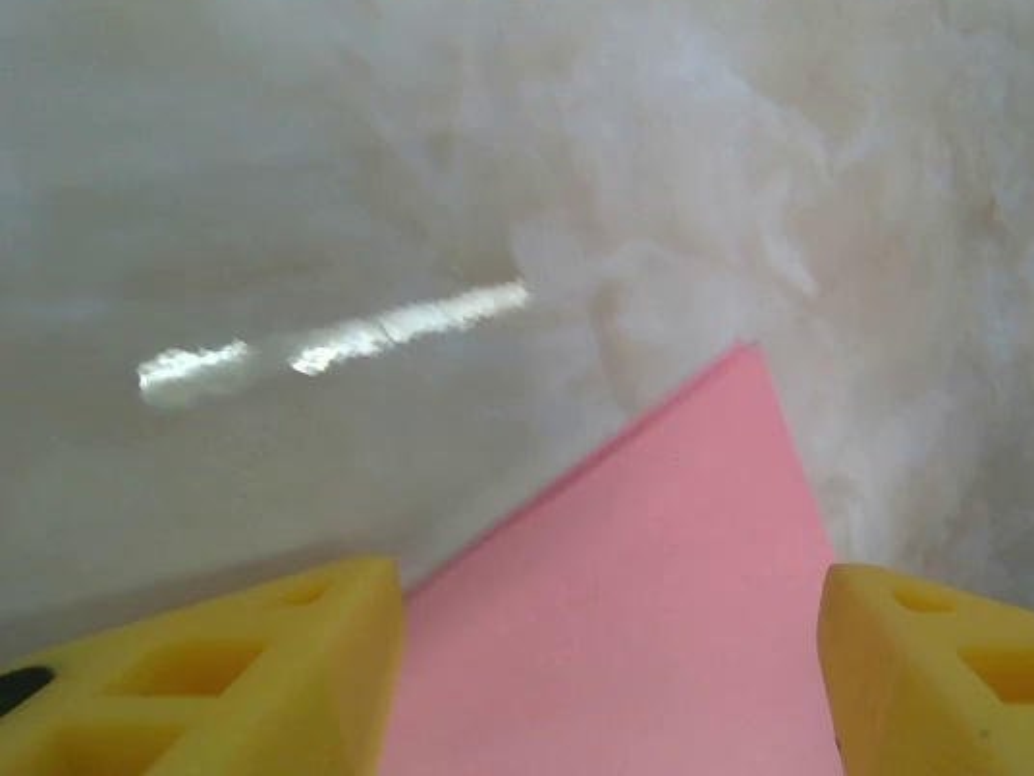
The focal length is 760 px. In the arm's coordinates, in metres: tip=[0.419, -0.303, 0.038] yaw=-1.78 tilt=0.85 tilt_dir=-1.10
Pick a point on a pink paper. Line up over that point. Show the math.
Pink paper: at (624, 632)
Where the gripper would land: (516, 560)
Gap right in the image ≈ 0.021 m
Gap up in the image ≈ -0.015 m
Image right, in the arm's axes = (cos(yaw), sin(yaw)) = (cos(-1.78), sin(-1.78)) = (-0.208, -0.978)
Image up, in the arm's axes = (-sin(yaw), cos(yaw)) = (0.978, -0.208)
Move = gap right × image right + gap up × image up = 0.021 × (-0.208, -0.978) + (-0.015) × (0.978, -0.208) = (-0.019, -0.017) m
Goal = tip + move = (0.419, -0.303) + (-0.019, -0.017) = (0.400, -0.320) m
Length of the move = √((-0.019)² + (-0.017)²) = 0.025 m
Lined up before moving (within 0.02 m)? 0.025 ≥ 0.02, so no
